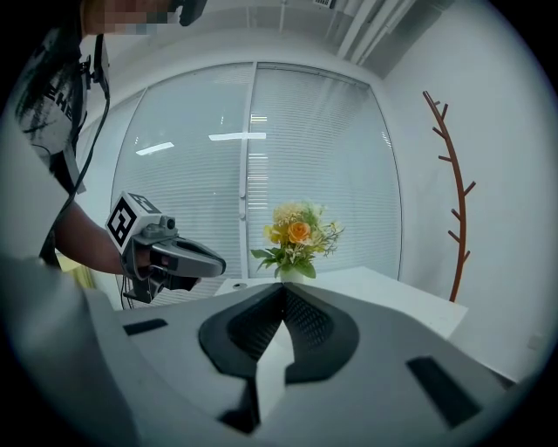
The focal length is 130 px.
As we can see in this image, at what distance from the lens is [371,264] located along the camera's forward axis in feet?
2.36

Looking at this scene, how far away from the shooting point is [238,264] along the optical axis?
630 mm

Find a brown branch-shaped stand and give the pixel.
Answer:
(457, 175)

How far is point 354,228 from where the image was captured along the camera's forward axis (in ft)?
2.38

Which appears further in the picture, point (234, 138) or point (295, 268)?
point (234, 138)

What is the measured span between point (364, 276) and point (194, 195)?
3.240 feet

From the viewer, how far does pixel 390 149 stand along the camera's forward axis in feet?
2.49

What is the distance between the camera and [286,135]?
2.239 ft

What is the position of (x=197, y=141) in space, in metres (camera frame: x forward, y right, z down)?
(0.630, -0.487, -0.465)

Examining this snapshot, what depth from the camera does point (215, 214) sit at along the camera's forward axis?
629 millimetres

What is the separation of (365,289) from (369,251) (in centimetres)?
33.9

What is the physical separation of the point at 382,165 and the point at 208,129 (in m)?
1.16

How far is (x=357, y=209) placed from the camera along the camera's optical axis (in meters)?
0.73

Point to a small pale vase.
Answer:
[288,275]

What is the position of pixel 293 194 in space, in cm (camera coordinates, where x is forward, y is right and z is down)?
(67.9, 6.8, -14.1)

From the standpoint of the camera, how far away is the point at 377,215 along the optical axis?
29.06 inches

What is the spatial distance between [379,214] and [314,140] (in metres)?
0.62
